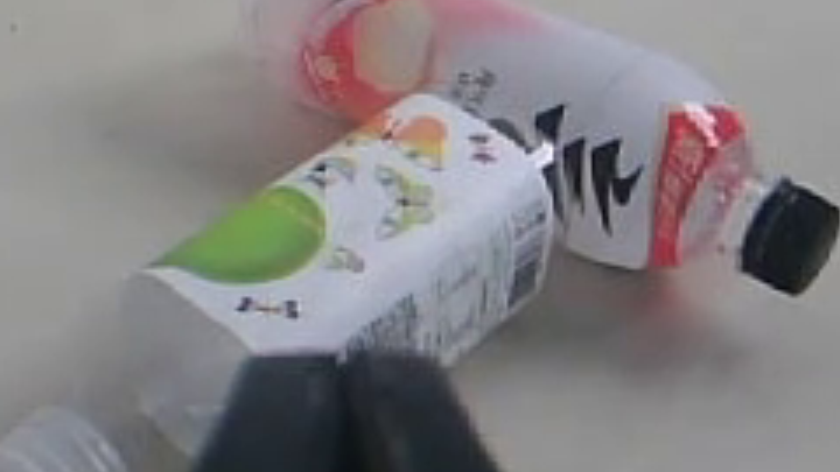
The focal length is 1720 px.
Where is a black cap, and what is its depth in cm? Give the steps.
Location: (792, 229)
Endpoints: (767, 284), (812, 193)
Size in the image = sqrt((812 - 767)**2 + (284 - 193)**2) = 102 px
True size ~ 2.9 cm
Depth = focal length * true size / size in the image = 1720 * 2.9 / 102 = 48.9 cm
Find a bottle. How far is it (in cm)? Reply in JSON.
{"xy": [404, 239], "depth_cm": 45.8}
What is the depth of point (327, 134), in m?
0.59
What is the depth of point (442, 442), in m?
0.10
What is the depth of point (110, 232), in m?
0.54
